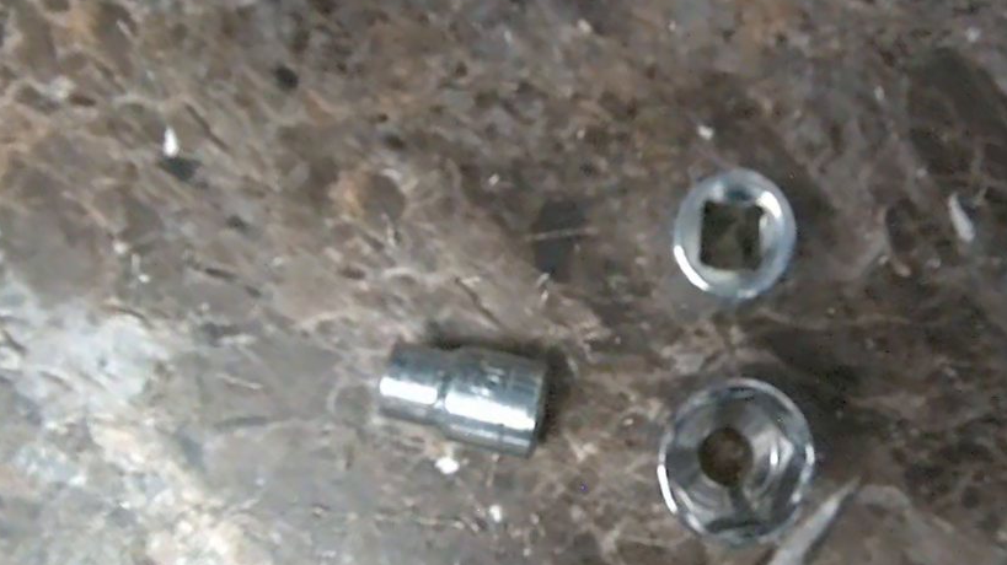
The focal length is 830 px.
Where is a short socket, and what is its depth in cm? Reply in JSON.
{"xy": [477, 392], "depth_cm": 9.4}
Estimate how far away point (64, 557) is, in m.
0.10
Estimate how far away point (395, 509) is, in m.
0.10
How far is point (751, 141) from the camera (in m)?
0.11
